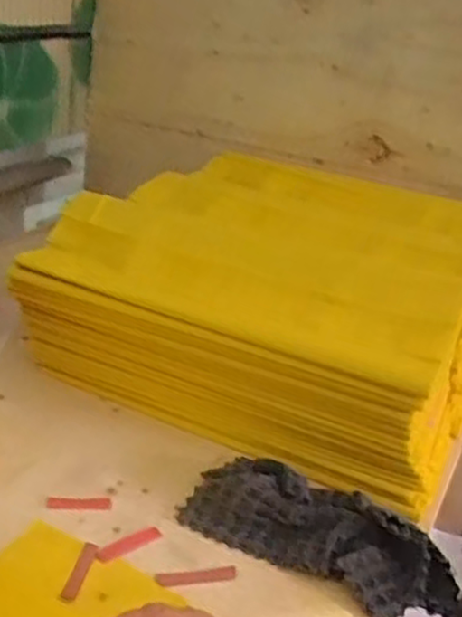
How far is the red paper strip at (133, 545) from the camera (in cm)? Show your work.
Edges: (97, 559), (159, 529)
True size ≈ 4.8 cm
Apparent size = sqrt((159 - 97)^2 + (559 - 529)^2) = 69 px
Focal length ≈ 710 px
Distance = focal length * true size / apparent size = 710 * 4.8 / 69 = 49.4 cm
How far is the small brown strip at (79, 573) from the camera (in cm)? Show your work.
Edges: (94, 543), (64, 601)
True size ≈ 4.3 cm
Apparent size = sqrt((94 - 64)^2 + (601 - 543)^2) = 65 px
Distance = focal length * true size / apparent size = 710 * 4.3 / 65 = 47.0 cm
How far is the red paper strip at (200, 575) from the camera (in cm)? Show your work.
Edges: (155, 581), (237, 572)
True size ≈ 5.5 cm
Apparent size = sqrt((237 - 155)^2 + (581 - 572)^2) = 82 px
Distance = focal length * true size / apparent size = 710 * 5.5 / 82 = 47.6 cm
